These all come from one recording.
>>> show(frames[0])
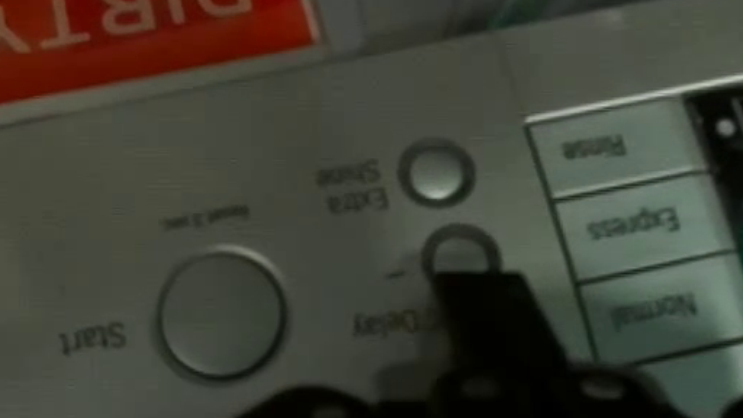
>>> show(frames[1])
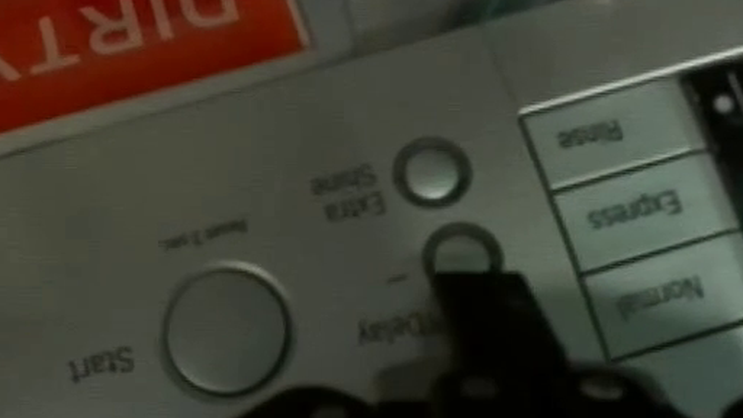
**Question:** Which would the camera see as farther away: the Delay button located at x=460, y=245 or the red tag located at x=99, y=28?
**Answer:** red tag

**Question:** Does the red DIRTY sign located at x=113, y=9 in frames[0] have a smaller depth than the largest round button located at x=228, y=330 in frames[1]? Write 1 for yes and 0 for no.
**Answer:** 0

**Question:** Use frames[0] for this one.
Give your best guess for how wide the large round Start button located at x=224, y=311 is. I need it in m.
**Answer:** 0.022

